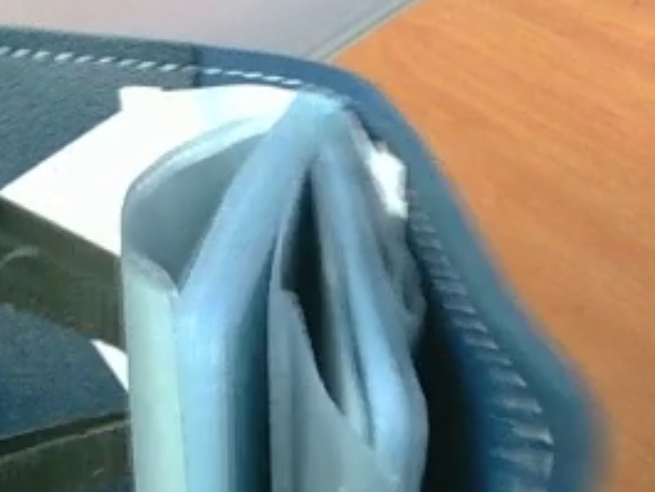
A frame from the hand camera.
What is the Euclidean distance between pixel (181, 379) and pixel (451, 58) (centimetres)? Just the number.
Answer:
64.4
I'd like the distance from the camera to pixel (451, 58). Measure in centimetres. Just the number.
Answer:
69.4
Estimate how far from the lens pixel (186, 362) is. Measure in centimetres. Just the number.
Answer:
7.2
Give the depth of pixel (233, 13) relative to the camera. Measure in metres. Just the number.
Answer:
0.733
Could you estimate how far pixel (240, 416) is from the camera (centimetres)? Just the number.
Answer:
7.5
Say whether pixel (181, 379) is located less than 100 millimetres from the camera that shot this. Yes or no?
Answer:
Yes
